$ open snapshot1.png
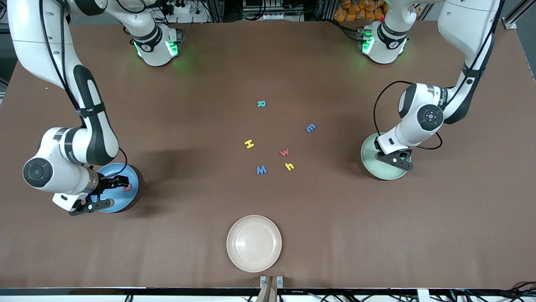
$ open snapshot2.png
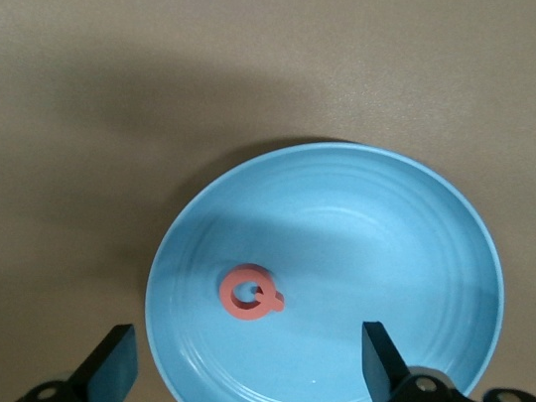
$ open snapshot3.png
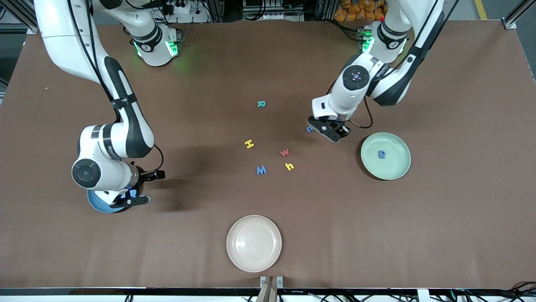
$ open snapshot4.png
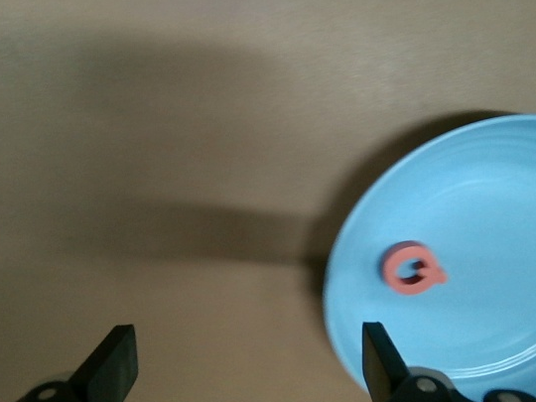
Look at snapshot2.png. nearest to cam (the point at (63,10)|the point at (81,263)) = point at (63,10)
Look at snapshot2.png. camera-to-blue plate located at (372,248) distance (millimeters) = 224
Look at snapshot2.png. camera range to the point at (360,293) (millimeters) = 231
